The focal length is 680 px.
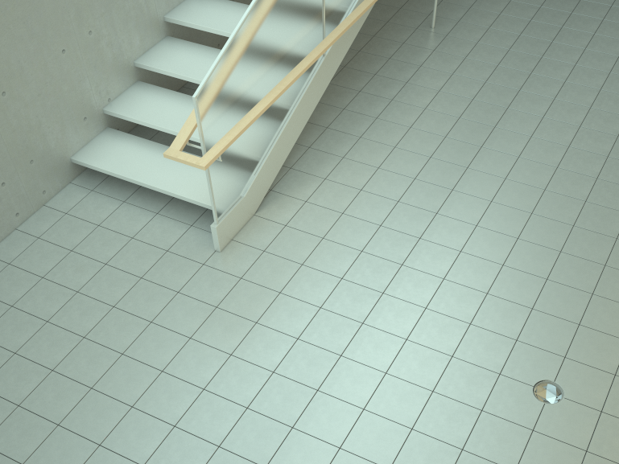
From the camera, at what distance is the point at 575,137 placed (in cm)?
623

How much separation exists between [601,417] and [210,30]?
445cm

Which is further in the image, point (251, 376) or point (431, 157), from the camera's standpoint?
point (431, 157)

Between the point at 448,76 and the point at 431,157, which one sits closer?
the point at 431,157

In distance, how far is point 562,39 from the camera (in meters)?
7.50

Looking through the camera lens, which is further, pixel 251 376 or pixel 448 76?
pixel 448 76

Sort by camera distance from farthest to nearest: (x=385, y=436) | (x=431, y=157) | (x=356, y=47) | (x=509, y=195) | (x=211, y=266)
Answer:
(x=356, y=47), (x=431, y=157), (x=509, y=195), (x=211, y=266), (x=385, y=436)

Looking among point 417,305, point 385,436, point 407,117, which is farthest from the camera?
point 407,117

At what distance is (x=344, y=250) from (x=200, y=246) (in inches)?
42.6

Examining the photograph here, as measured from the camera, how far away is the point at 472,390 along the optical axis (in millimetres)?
4170

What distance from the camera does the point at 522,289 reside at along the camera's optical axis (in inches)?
191

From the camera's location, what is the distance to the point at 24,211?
5572 millimetres

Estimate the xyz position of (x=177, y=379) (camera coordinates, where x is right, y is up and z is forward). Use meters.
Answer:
(-0.85, -0.92, 4.31)

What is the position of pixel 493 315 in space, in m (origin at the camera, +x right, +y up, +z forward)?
(1.24, -0.55, 4.66)

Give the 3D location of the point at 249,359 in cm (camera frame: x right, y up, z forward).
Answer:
(-39, -81, 442)

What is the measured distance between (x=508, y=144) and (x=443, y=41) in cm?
177

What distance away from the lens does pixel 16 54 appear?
526 centimetres

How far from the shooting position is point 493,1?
26.7 ft

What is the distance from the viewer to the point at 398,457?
380 centimetres

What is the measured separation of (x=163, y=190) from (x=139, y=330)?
4.27ft

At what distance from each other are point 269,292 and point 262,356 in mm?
595

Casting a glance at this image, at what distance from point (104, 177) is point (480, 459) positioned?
3869 mm

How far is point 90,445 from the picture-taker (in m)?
3.94
